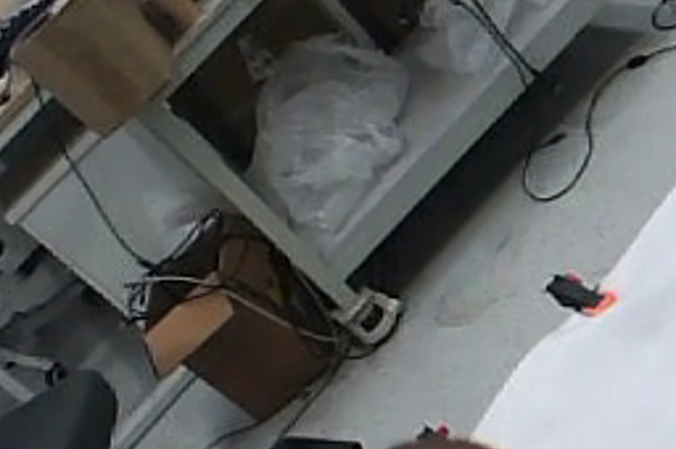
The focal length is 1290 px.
I'd like to know the width of the cardboard box @ x=99, y=56. Reply in plain English.
0.22 m wide.

What distance separates the cardboard box @ x=99, y=56 from the camera? Reply in plain English.
It's about 2.27 m away.

